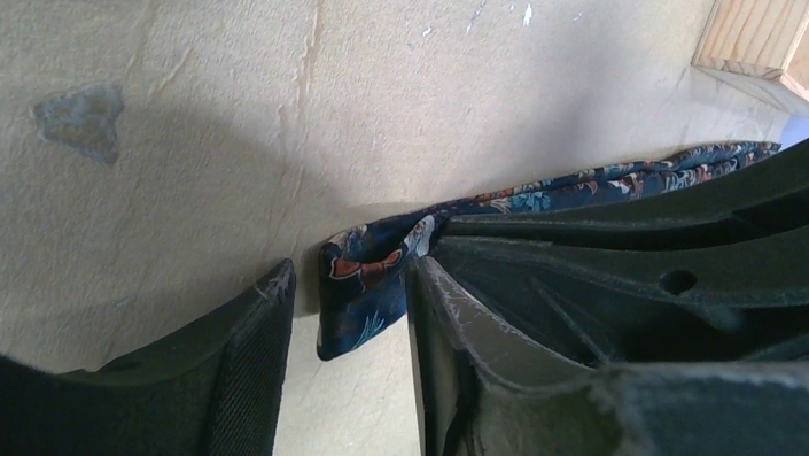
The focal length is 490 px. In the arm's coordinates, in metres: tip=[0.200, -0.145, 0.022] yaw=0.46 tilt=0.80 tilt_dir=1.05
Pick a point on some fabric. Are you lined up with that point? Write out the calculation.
Fabric: pixel (368, 254)
Spot straight below the gripper: (342, 256)
Gap right in the image ≈ 0.010 m
Gap up in the image ≈ -0.004 m
Image right, in the arm's axes = (cos(yaw), sin(yaw)) = (cos(0.46), sin(0.46)) = (0.896, 0.444)
Image up, in the arm's axes = (-sin(yaw), cos(yaw)) = (-0.444, 0.896)
Move = gap right × image right + gap up × image up = 0.010 × (0.896, 0.444) + (-0.004) × (-0.444, 0.896) = (0.011, 0.001) m
Goal = tip + move = (0.200, -0.145) + (0.011, 0.001) = (0.211, -0.144) m
Length of the move = √(0.011² + 0.001²) = 0.011 m
Lined up (within 0.02 m)? 0.011 < 0.02, so yes
